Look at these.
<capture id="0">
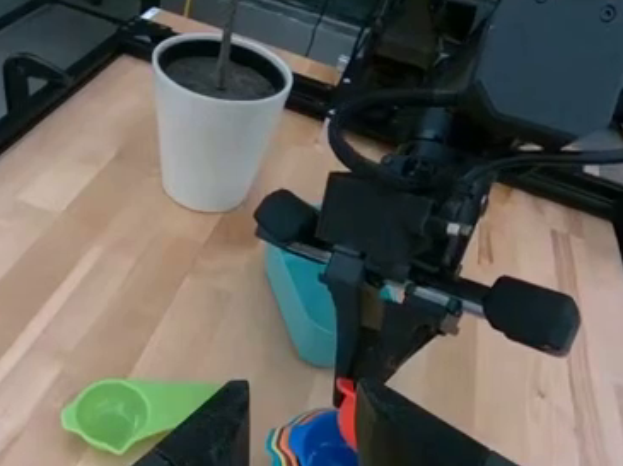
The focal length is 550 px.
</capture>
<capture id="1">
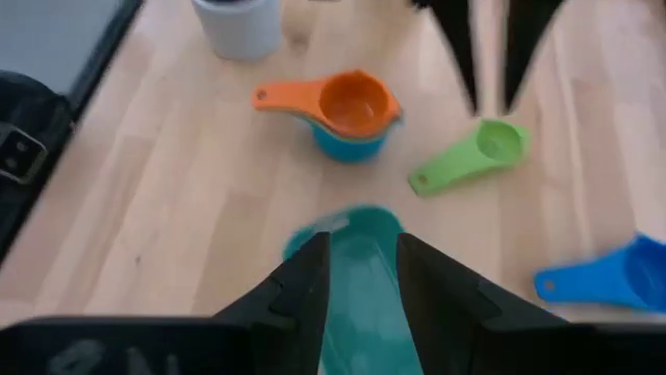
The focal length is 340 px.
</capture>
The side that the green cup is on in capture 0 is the left.
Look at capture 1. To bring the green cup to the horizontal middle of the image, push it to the left.
